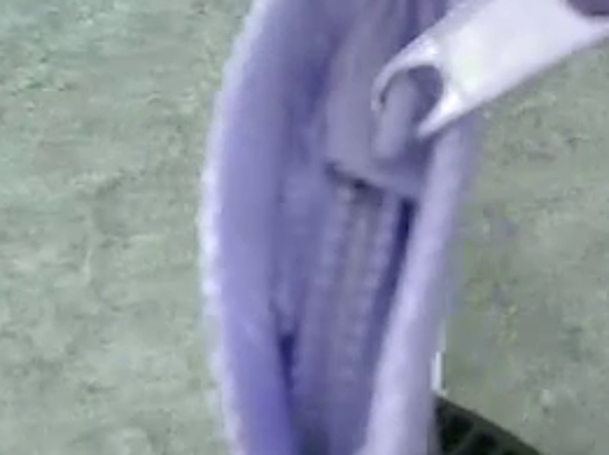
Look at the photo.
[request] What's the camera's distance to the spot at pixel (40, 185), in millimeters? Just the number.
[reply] 313
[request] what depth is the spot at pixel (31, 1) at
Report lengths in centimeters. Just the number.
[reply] 33.4
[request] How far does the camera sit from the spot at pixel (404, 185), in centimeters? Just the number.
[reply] 10.0
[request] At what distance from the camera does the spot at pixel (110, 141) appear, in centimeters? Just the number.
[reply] 31.6
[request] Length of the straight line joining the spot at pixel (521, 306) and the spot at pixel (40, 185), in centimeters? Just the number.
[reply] 14.1
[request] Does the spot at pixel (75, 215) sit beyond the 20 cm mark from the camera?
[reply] yep
